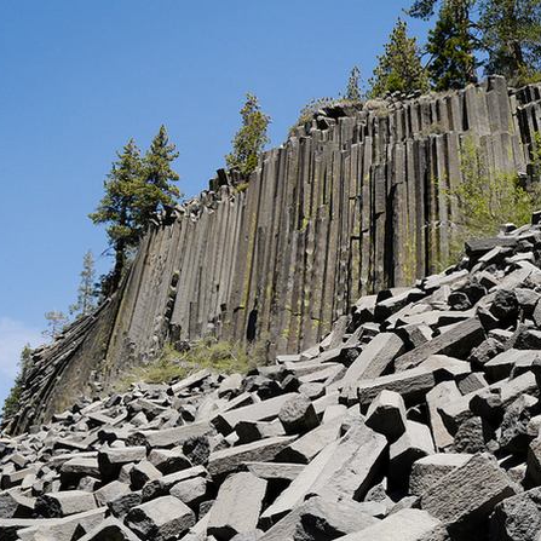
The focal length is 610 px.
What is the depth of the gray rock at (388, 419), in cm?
278.5
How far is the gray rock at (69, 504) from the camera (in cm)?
371.3
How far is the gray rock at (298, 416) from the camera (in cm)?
340.8
